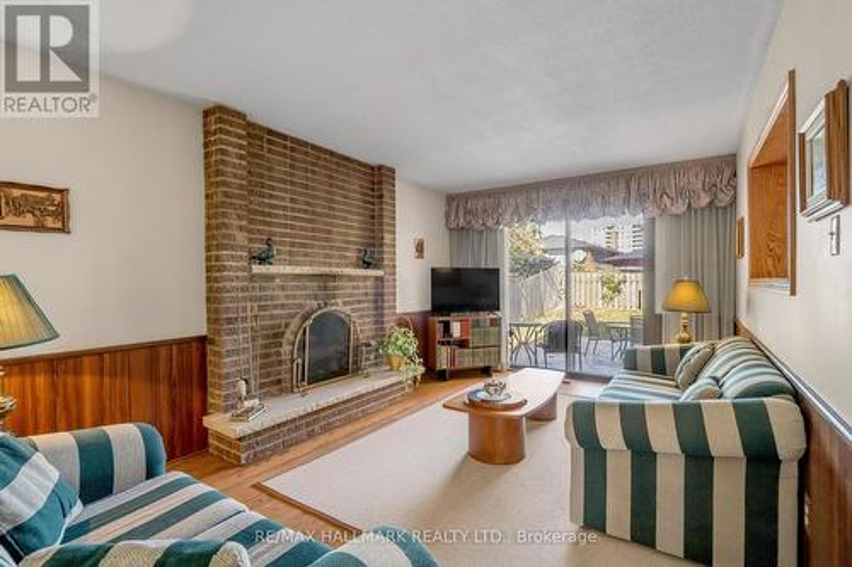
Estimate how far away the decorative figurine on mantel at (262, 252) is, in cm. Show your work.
Edges: (267, 237), (267, 265)
Real size ≈ 22.6 cm
Size in pixels = 265 − 237 = 28 px
Focal length ≈ 400 px
Depth = focal length × real size / size in pixels = 400 × 22.6 / 28 = 322.9 cm
